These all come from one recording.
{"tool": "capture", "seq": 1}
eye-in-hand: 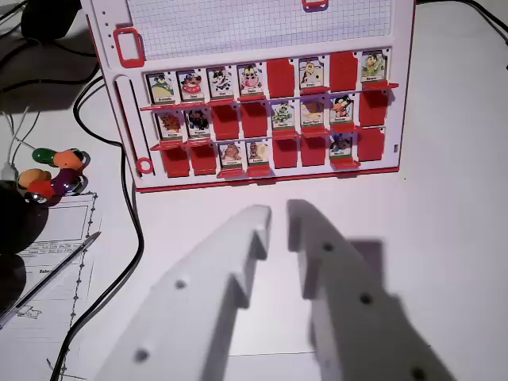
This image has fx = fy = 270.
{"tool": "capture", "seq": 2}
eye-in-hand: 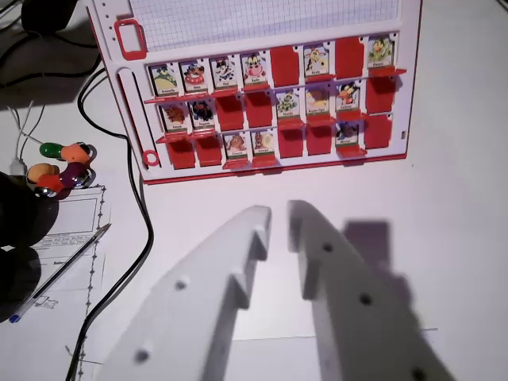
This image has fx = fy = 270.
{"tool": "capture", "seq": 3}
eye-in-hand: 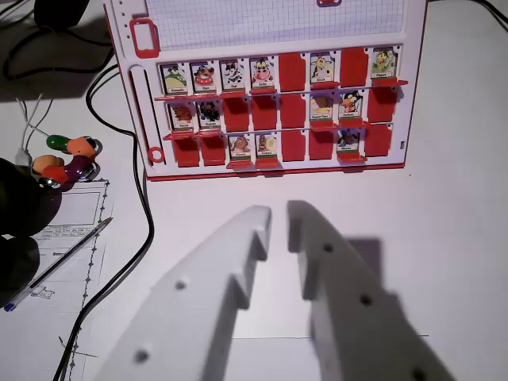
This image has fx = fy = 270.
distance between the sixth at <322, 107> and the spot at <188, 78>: 146 mm
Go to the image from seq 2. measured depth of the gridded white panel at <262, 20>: 259 mm
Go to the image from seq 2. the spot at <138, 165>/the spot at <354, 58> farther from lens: the spot at <138, 165>
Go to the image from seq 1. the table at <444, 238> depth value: 286 mm
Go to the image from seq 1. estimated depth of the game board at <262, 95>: 286 mm
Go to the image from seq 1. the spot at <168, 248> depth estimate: 306 mm
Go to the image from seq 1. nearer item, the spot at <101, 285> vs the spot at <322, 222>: the spot at <322, 222>
